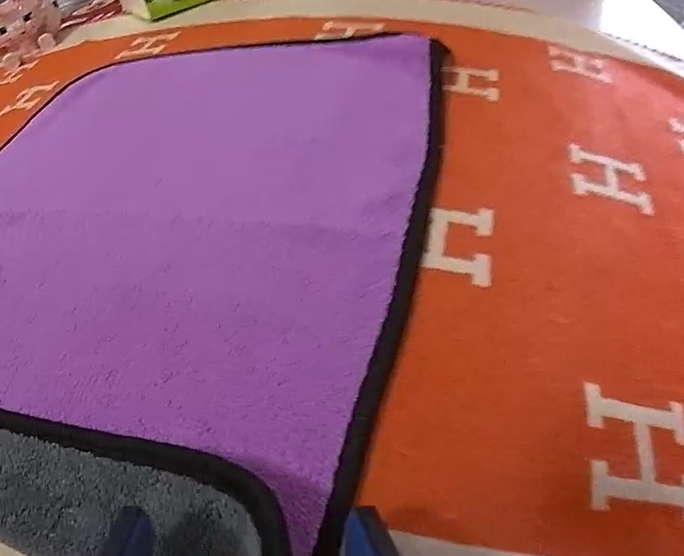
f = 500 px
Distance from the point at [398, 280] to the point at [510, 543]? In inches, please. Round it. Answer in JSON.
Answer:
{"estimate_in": 4}
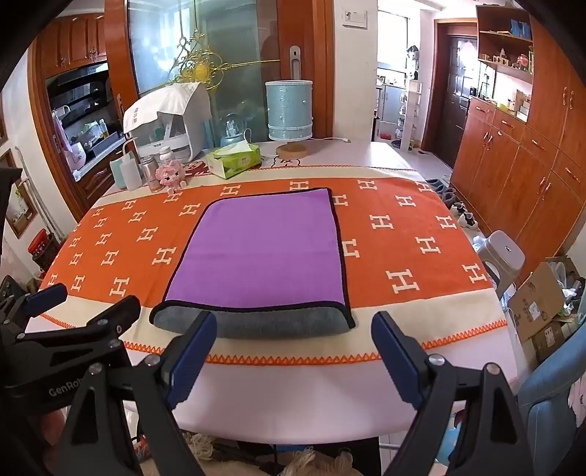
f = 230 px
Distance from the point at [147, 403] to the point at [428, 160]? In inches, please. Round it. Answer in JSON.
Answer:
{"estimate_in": 130}
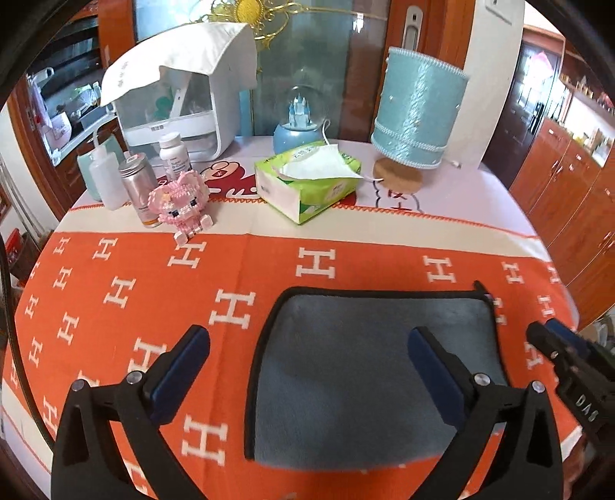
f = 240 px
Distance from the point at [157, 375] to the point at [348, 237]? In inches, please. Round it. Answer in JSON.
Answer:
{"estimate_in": 11}
